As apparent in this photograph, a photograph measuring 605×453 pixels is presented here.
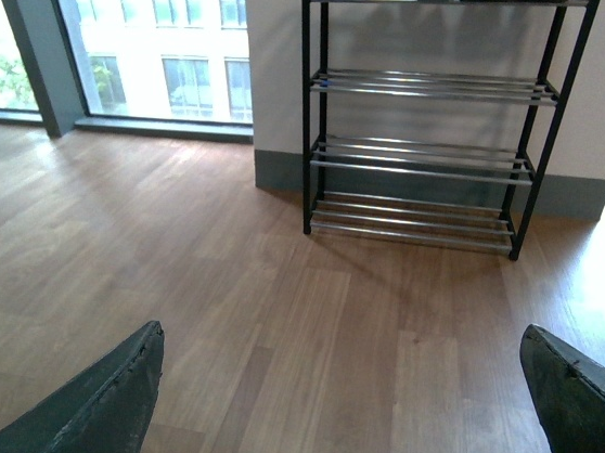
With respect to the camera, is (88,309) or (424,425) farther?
(88,309)

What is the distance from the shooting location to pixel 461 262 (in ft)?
3.27

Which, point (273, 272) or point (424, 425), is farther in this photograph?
point (273, 272)

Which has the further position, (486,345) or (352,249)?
(352,249)

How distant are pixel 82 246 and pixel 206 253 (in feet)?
1.07

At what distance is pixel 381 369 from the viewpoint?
0.75 m

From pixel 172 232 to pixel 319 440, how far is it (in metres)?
0.69

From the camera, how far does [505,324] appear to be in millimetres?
828

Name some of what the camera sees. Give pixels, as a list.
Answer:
- shoe rack (427, 149)

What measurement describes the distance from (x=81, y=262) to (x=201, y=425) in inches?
22.56

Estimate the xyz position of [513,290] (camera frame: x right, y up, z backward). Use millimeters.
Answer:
(451, -138, -910)

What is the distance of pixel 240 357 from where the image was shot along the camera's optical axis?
2.555 feet

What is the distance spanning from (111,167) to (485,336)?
1.28m

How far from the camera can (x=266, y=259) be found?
1023mm

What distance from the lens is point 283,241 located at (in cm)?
108.4

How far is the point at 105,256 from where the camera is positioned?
105.8 cm

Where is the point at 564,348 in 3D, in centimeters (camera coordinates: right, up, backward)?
(5.3, -2.5, -8.6)

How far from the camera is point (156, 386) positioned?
9.5 cm
